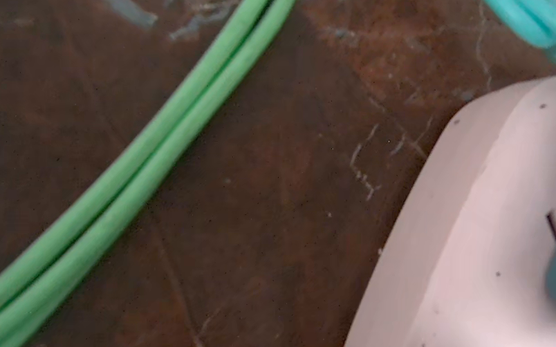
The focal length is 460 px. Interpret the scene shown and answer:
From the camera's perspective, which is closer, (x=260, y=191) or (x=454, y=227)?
(x=454, y=227)

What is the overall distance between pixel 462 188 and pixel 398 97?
0.107 feet

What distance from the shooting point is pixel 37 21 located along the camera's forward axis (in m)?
0.101

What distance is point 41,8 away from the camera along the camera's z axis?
0.101m

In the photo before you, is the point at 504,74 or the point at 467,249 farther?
the point at 504,74

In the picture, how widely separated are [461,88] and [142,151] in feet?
0.250

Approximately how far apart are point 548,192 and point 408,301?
36mm

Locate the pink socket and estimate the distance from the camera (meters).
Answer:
(460,315), 0.083 meters

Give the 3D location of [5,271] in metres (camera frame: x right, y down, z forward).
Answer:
(-0.044, 0.016, 0.092)

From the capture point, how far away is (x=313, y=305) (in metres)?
0.109

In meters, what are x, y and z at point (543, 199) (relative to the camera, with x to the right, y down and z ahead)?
(0.055, 0.005, 0.086)

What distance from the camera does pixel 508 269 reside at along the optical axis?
0.085 m

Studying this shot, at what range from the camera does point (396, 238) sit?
4.11 inches

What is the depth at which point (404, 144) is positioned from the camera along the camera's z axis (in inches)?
4.47

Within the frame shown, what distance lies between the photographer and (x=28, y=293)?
0.303 ft

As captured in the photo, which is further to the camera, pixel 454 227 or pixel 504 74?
pixel 504 74

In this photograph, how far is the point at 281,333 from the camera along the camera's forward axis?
10.7cm
